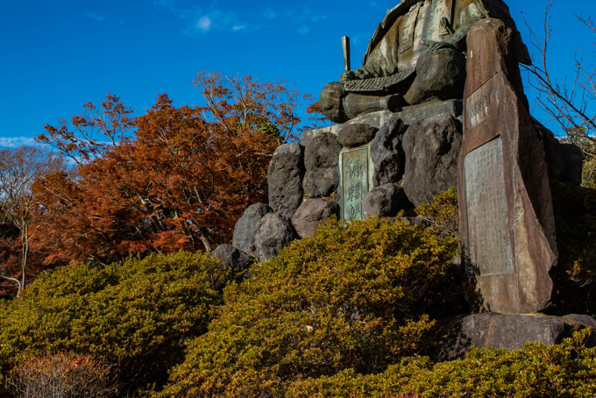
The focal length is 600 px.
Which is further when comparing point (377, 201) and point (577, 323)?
point (377, 201)

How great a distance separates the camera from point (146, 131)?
39.2 ft

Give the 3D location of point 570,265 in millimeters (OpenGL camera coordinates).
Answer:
(2286, -552, -5252)

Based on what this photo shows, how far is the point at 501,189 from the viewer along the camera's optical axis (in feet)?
15.7

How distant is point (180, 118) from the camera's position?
473 inches

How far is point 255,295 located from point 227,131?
7.91 m

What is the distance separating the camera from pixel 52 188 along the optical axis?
12495 mm

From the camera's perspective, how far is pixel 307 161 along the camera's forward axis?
27.7 ft

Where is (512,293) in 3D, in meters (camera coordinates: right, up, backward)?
(1.58, -0.69, -4.60)

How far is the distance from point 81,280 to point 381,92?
4.55 meters

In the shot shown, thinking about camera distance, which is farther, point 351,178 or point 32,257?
point 32,257

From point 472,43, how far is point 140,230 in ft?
29.0

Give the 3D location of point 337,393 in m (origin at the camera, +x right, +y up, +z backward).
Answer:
(0.26, -1.28, -4.06)

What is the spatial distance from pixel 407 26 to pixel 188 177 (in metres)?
4.99

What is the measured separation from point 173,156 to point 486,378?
28.8ft

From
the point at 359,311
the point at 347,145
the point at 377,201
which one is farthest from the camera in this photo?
the point at 347,145

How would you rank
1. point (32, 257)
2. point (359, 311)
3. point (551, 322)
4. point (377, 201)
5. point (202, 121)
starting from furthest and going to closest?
1. point (32, 257)
2. point (202, 121)
3. point (377, 201)
4. point (359, 311)
5. point (551, 322)

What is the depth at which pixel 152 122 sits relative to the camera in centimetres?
1187

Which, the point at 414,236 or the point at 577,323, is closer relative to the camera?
the point at 577,323

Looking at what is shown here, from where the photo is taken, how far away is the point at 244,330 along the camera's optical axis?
16.0ft

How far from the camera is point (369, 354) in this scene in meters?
4.71

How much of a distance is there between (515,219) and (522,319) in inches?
29.5

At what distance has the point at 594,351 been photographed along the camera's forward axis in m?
3.75
